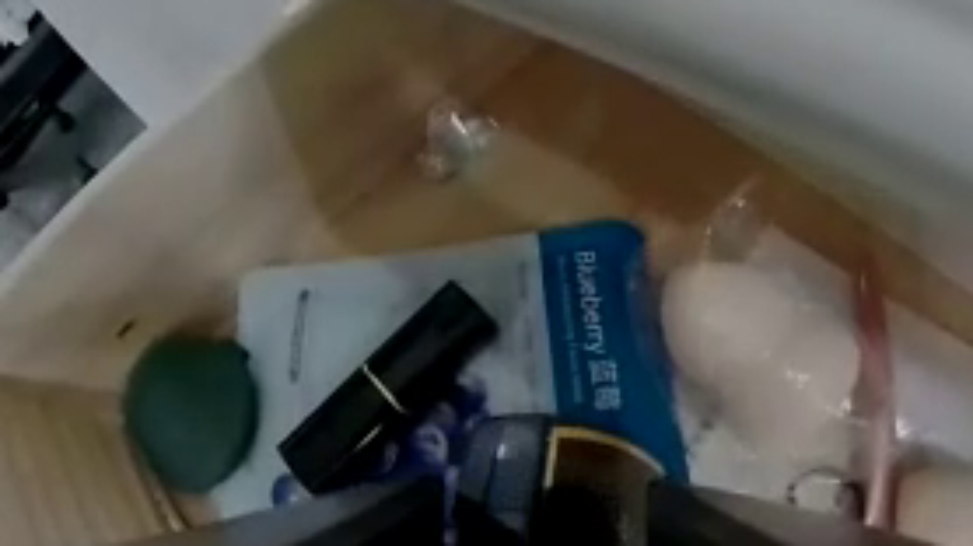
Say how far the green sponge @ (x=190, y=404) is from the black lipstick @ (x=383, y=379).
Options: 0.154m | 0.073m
0.073m
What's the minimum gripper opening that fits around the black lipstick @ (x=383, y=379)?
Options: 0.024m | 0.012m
0.024m
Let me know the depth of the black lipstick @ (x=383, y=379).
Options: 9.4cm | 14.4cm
14.4cm
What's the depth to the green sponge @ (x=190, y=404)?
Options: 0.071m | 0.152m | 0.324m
0.152m
